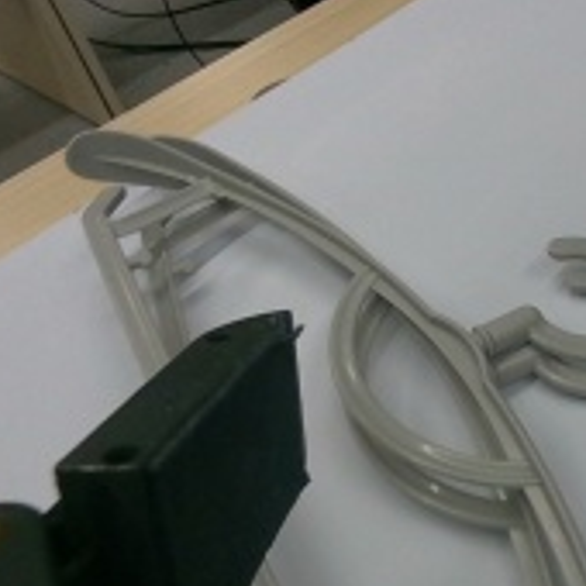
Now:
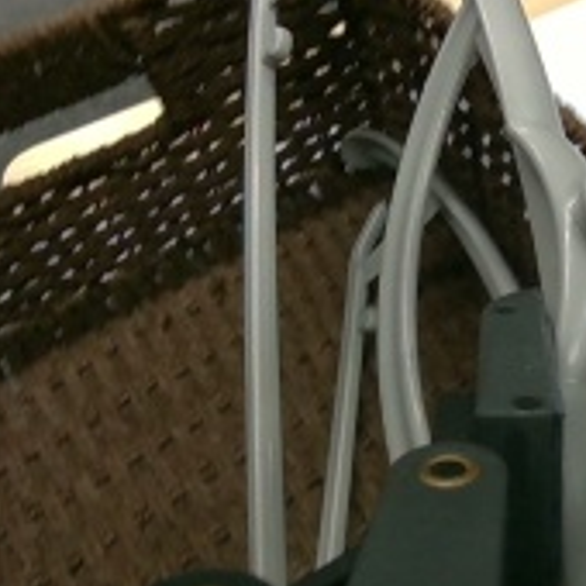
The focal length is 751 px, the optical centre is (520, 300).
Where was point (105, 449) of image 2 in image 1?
out of view
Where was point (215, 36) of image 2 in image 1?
out of view
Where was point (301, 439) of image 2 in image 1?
out of view
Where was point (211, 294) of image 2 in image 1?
out of view
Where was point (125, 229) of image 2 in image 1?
out of view
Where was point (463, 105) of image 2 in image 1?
out of view
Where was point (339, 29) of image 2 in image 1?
out of view
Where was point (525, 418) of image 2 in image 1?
on the gripper
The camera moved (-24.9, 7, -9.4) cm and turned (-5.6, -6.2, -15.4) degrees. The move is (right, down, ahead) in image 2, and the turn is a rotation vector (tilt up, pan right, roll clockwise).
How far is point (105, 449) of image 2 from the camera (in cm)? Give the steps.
Same point in image 1: out of view, so can't triangulate
Estimated depth ≈ 27.7 cm
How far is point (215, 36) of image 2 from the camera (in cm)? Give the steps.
Same point in image 1: out of view, so can't triangulate
Estimated depth ≈ 28.2 cm
